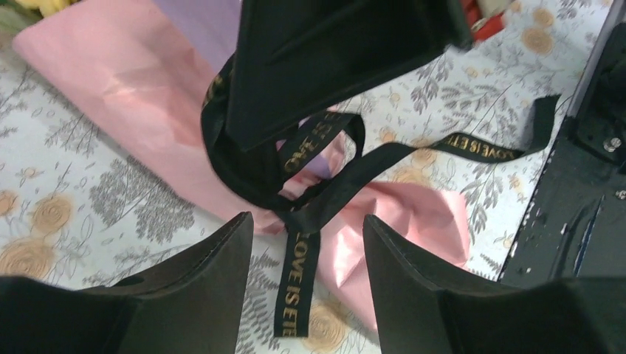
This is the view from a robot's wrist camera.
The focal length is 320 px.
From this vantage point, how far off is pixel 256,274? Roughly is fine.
By my estimate, pixel 256,274 is 26 cm from the camera.

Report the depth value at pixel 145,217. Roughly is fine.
Pixel 145,217 sits 27 cm from the camera.

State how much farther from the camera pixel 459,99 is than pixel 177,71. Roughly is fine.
Pixel 459,99 is farther from the camera than pixel 177,71 by 10 cm.

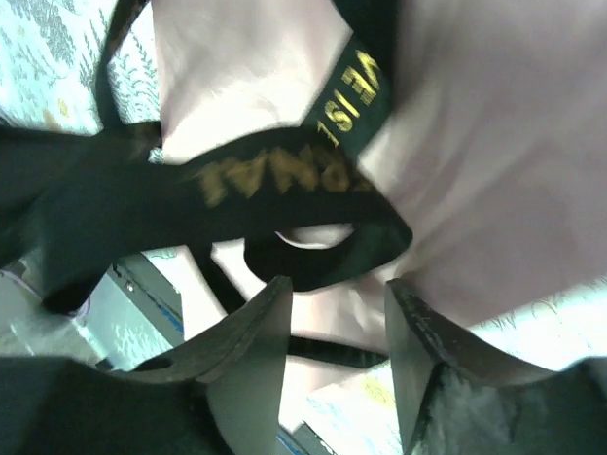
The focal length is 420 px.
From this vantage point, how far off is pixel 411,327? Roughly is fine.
By my estimate, pixel 411,327 is 9 cm from the camera.

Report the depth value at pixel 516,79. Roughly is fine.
Pixel 516,79 sits 12 cm from the camera.

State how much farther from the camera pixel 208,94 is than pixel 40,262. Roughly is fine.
Pixel 208,94 is farther from the camera than pixel 40,262 by 15 cm.

